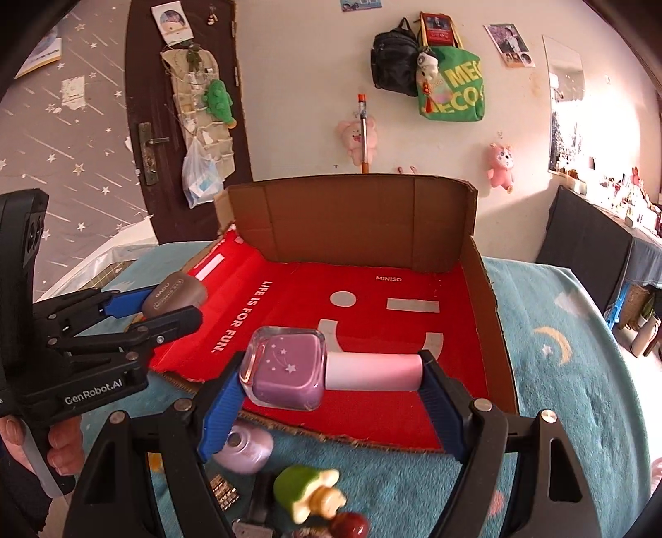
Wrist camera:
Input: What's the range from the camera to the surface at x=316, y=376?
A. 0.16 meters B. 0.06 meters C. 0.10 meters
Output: C
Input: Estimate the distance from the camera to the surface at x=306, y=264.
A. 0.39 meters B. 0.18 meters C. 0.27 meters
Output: A
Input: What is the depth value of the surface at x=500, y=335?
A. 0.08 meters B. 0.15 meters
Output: B
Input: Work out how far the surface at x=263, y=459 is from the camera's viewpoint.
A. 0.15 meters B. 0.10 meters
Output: A
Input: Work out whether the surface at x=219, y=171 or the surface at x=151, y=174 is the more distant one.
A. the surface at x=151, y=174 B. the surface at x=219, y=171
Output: B
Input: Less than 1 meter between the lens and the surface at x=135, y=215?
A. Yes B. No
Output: A
